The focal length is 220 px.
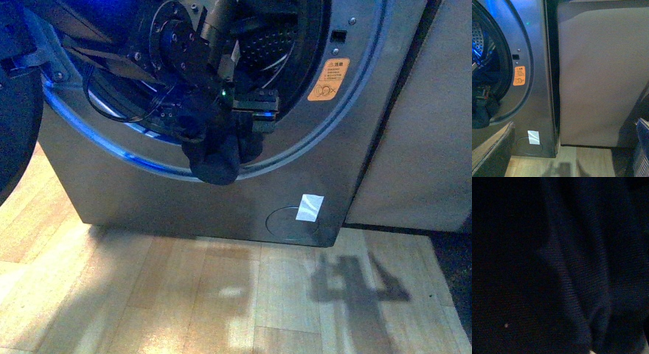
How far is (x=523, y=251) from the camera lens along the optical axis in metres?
0.078

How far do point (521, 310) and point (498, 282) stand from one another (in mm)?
13

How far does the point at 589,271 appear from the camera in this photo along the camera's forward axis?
8.1 cm

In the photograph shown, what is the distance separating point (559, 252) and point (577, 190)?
2.4 cm

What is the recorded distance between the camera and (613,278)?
0.284 ft

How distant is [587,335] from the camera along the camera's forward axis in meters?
0.082

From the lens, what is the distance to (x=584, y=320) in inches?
3.21

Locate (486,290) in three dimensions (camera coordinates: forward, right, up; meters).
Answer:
(0.075, -0.026, -0.009)

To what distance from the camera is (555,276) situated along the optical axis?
0.079 meters

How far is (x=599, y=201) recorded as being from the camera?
8.6 centimetres

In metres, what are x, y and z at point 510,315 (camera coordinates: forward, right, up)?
(0.077, -0.018, -0.018)

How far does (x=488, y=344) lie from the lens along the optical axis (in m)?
0.077

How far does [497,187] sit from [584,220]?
3.5cm

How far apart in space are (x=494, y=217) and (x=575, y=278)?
0.120ft

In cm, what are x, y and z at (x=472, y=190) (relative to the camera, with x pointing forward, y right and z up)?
(7.8, -3.3, 2.8)

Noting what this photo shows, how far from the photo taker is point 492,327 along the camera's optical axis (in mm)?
76

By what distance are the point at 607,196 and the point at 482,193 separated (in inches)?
1.87
